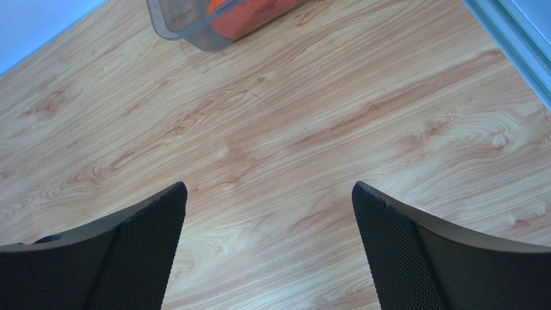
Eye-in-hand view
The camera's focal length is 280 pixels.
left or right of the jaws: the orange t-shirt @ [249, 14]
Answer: Easy: left.
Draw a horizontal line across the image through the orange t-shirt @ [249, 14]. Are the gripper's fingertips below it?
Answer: Yes.
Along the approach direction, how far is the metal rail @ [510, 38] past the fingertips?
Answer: I'd say 20.9 cm.
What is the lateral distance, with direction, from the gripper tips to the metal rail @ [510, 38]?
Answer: 26.3 cm to the right.
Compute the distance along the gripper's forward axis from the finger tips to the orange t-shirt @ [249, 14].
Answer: The orange t-shirt @ [249, 14] is 30.4 cm ahead.
